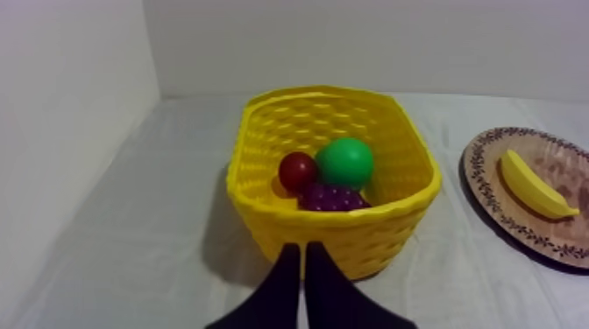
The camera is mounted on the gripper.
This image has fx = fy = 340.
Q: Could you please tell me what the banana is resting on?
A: The banana is on a plate with a patterned rim.
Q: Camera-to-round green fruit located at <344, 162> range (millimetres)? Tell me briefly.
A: Estimated at 398 mm.
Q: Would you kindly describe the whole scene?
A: A yellow basket holding a few colourful, fruit-like items stands on a pale surface with white walls behind it. To its right is a decorated plate with a yellow banana on it. Dark gripper fingers reach in from the bottom of the view.
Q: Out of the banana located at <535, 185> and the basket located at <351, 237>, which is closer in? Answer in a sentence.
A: The basket is closest.
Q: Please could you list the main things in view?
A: Basket, red round item, green round item, purple grapes, banana, plate, gripper
